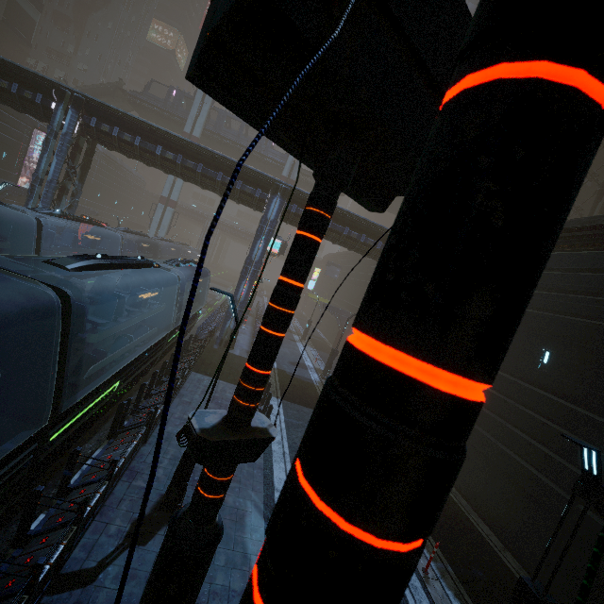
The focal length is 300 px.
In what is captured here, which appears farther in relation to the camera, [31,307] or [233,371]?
[233,371]

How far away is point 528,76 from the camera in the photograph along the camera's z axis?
1.40ft

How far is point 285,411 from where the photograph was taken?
15.5m

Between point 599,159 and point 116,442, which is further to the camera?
point 599,159

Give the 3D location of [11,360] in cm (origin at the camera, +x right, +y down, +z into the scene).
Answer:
(-545, 109, 567)

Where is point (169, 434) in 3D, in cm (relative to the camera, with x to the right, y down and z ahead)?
(-456, 456, 1038)

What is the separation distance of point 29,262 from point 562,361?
909 inches

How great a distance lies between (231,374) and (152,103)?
41.3 metres

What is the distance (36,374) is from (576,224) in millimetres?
20177

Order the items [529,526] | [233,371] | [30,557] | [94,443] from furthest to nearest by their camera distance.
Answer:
[233,371], [529,526], [94,443], [30,557]

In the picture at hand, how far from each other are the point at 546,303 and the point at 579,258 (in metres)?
2.17

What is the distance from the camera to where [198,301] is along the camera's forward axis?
2212cm

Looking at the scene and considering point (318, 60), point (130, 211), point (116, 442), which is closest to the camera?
point (318, 60)

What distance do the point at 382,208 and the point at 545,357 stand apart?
1299cm

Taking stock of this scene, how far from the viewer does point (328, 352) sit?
3394 cm

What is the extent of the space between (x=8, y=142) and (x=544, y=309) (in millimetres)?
45642

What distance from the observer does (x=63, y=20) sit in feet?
187

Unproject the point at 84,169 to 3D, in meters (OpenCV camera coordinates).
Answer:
(-15.27, -9.31, 21.20)

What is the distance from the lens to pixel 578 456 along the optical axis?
1020cm

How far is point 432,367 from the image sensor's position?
45 cm

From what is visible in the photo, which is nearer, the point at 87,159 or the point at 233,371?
the point at 233,371

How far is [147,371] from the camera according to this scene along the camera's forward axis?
44.8 feet

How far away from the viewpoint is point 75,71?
187 feet
